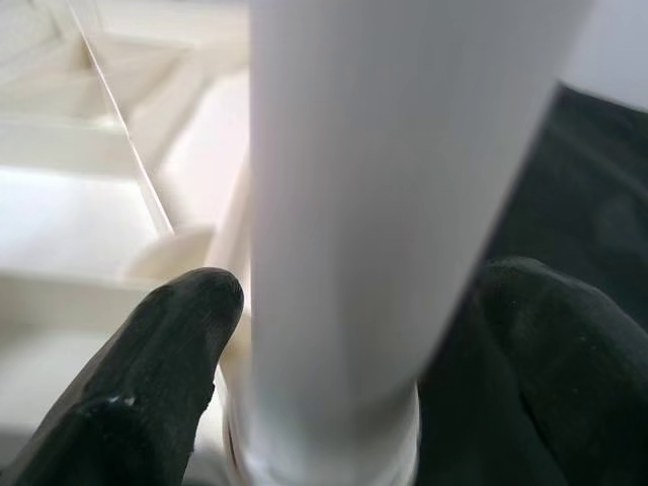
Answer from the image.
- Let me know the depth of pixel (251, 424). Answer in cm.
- Roughly 9.5 centimeters.
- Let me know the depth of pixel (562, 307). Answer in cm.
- Roughly 7.3 centimeters.
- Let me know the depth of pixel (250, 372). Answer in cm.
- Roughly 9.7 centimeters.
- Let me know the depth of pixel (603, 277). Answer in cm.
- Roughly 23.0 centimeters.
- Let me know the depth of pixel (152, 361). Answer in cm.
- Roughly 6.2 centimeters.
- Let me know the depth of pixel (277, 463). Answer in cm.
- Roughly 9.4 centimeters.
